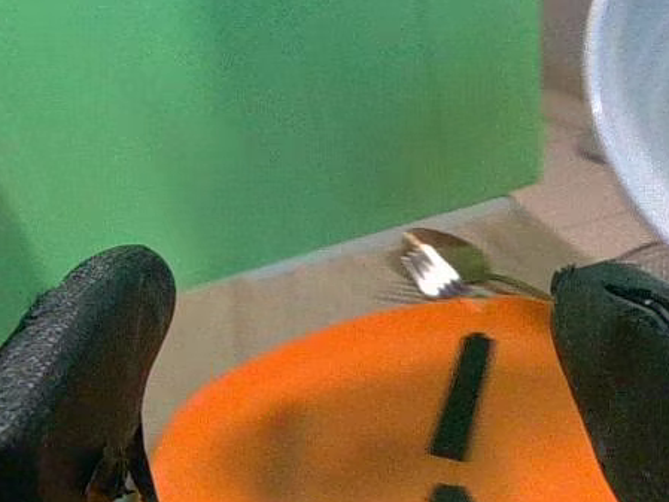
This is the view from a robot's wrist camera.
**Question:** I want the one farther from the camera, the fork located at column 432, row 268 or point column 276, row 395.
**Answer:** the fork located at column 432, row 268

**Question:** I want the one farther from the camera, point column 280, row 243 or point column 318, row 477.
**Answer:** point column 280, row 243

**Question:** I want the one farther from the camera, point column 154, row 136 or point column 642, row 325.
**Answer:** point column 154, row 136

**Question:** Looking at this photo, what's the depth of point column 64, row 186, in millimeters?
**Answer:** Approximately 386 millimetres.

